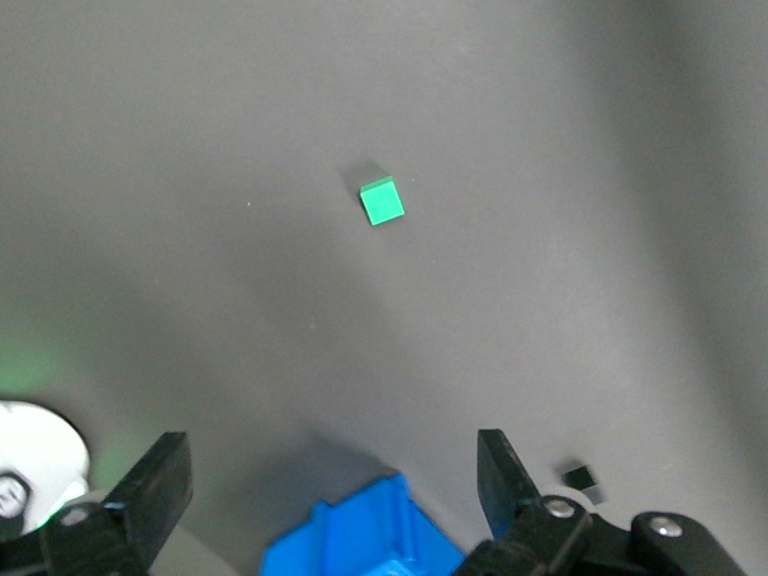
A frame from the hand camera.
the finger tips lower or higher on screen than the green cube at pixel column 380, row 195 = lower
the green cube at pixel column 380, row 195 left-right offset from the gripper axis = right: 2.5 centimeters
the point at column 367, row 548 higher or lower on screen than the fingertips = lower
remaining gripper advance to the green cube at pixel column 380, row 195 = 36.4 centimeters
